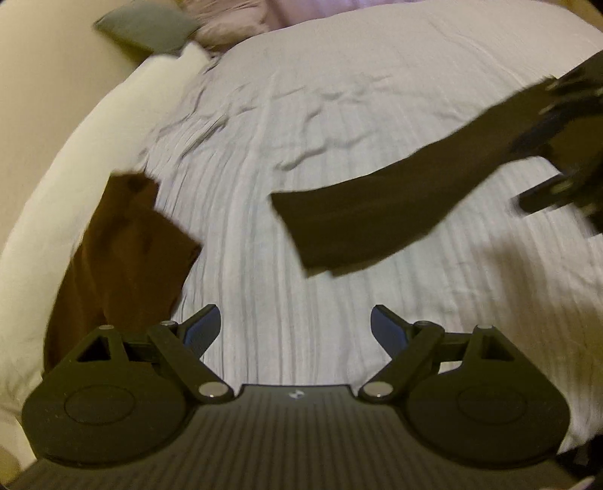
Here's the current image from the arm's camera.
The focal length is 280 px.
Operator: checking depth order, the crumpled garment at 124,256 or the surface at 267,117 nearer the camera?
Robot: The crumpled garment at 124,256.
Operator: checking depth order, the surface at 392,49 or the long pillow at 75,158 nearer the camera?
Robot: The long pillow at 75,158.
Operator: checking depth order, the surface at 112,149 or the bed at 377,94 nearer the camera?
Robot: The bed at 377,94.
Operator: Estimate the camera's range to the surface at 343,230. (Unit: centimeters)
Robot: Its depth is about 34.8 cm.
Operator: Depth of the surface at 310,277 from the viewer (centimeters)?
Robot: Approximately 32.5 cm.
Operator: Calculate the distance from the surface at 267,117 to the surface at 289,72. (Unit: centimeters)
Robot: Looks like 24.4 cm.
